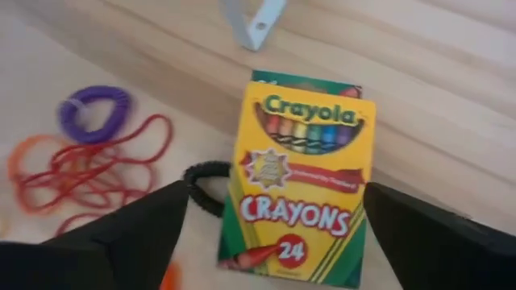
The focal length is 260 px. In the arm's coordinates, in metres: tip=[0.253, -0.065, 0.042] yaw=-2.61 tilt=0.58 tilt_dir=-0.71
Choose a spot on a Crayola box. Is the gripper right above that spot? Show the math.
Crayola box: pixel (293, 237)
Going straight down, the gripper lands at: (285, 191)
Gap right in the picture ≈ 0.003 m
Gap up in the picture ≈ -0.020 m
Picture right, in the arm's axes = (cos(yaw), sin(yaw)) = (cos(-2.61), sin(-2.61)) = (-0.862, -0.507)
Picture up, in the arm's axes = (-sin(yaw), cos(yaw)) = (0.507, -0.862)
Move = gap right × picture right + gap up × picture up = 0.003 × (-0.862, -0.507) + (-0.020) × (0.507, -0.862) = (-0.013, 0.016) m
Target = tip + move = (0.253, -0.065) + (-0.013, 0.016) = (0.240, -0.049) m
Length of the move = √((-0.013)² + 0.016²) = 0.021 m
Lined up (within 0.02 m)? 0.021 ≥ 0.02, so no
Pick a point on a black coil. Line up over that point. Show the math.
Black coil: pixel (210, 168)
Going straight down, the gripper lands at: (285, 191)
Gap right in the picture ≈ -0.050 m
Gap up in the picture ≈ 0.016 m
Picture right, in the arm's axes = (cos(yaw), sin(yaw)) = (cos(-2.61), sin(-2.61)) = (-0.862, -0.507)
Picture up, in the arm's axes = (-sin(yaw), cos(yaw)) = (0.507, -0.862)
Move = gap right × picture right + gap up × picture up = -0.050 × (-0.862, -0.507) + 0.016 × (0.507, -0.862) = (0.051, 0.012) m
Target = tip + move = (0.253, -0.065) + (0.051, 0.012) = (0.304, -0.053) m
Length of the move = √(0.051² + 0.012²) = 0.052 m
Already lined up (within 0.02 m)? 0.052 ≥ 0.02, so no
